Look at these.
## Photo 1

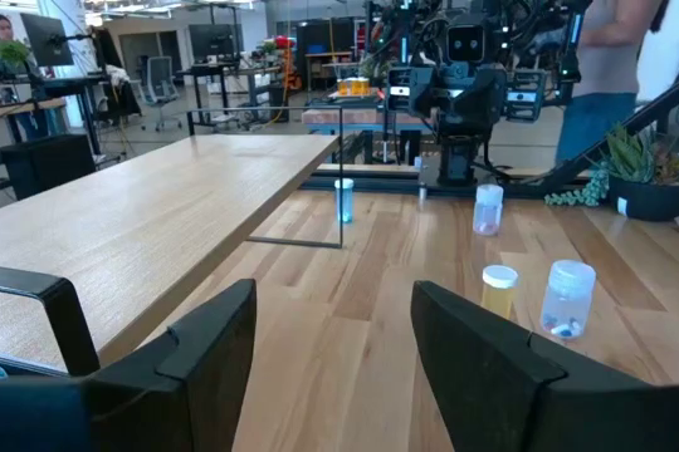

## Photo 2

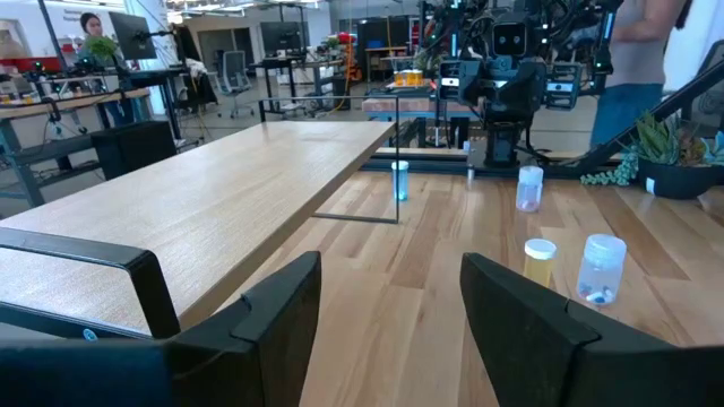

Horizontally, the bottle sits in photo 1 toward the right.
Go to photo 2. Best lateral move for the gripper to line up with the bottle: right.
